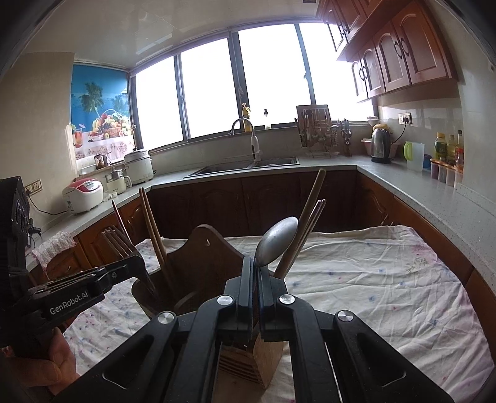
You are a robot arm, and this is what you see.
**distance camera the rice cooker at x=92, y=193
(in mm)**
924 mm

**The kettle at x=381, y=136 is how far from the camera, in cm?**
92 cm

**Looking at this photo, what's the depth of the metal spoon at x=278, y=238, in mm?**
112 mm

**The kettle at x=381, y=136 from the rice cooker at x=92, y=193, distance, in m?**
1.89 m

